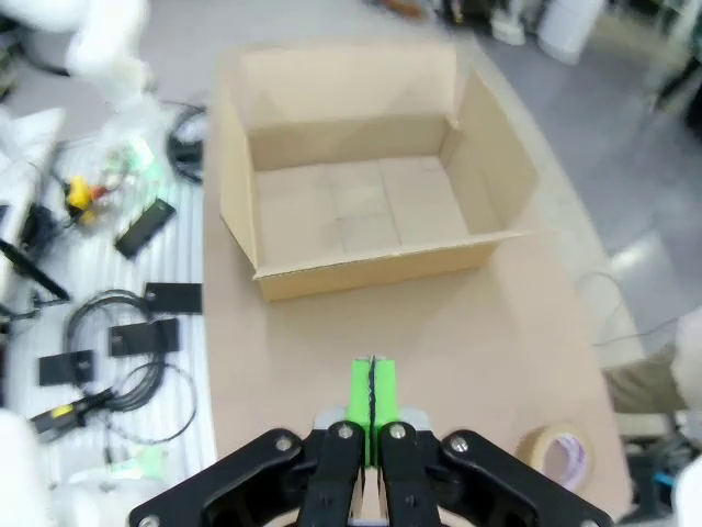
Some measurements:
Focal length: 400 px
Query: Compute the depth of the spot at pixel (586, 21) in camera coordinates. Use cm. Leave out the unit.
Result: 224.1
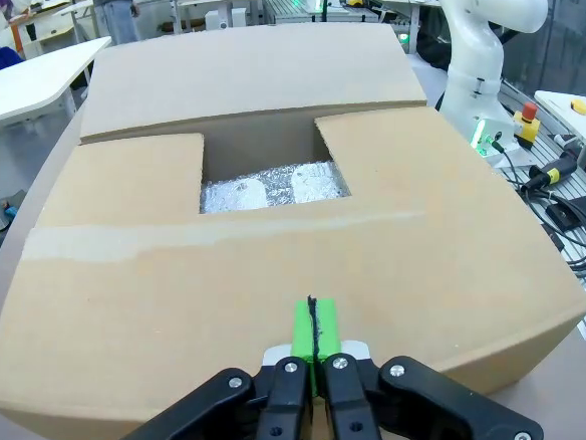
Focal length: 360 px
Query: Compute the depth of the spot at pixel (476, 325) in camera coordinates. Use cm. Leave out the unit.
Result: 15.1
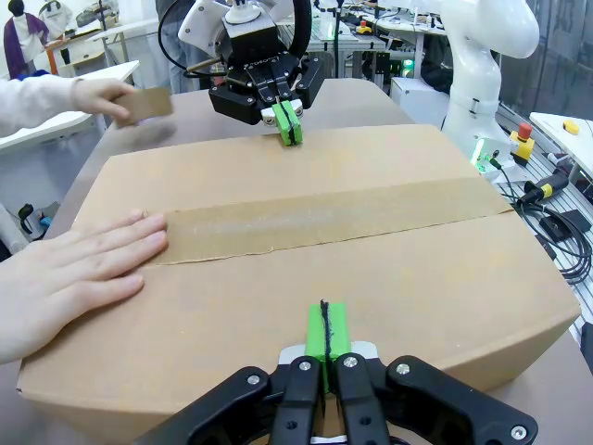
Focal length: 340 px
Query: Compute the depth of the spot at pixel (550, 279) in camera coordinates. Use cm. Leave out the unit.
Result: 16.3
